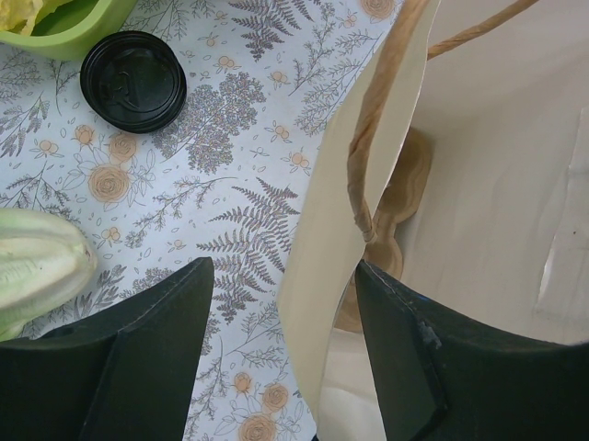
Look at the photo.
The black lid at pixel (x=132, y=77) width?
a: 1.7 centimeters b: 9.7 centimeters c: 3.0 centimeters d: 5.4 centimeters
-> b
